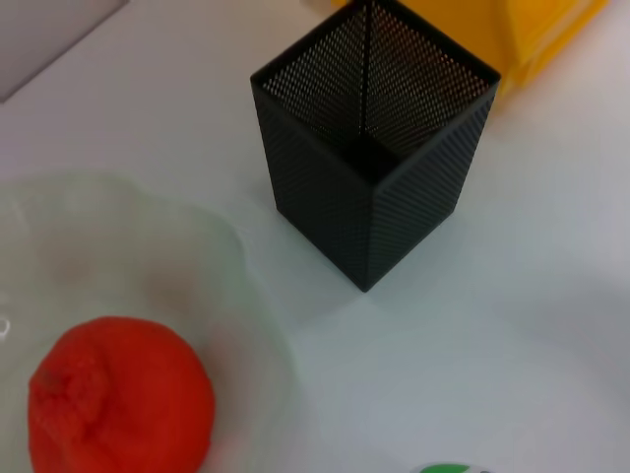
Input: Looking at this photo, would you say pixel (59, 103) is nearer to the camera than pixel (605, 346)?
[A] No
[B] Yes
Output: [A] No
Input: What depth would a depth sensor at the camera report for pixel (615, 156)?
[A] 34.2 centimeters
[B] 63.0 centimeters
[C] 10.1 centimeters
[D] 18.6 centimeters
Output: [A] 34.2 centimeters
Input: Camera-to-pixel (89, 32) range?
[A] 132.5 centimeters
[B] 72.9 centimeters
[C] 40.1 centimeters
Output: [C] 40.1 centimeters
Input: For this image, is pixel (330, 259) less than 14 centimeters away from the camera?
[A] Yes
[B] No
Output: [B] No
Input: Not the pixel distance, the real one: how far is pixel (615, 156) from pixel (264, 280)?
[A] 34.2 centimeters
[B] 21.0 centimeters
Output: [B] 21.0 centimeters
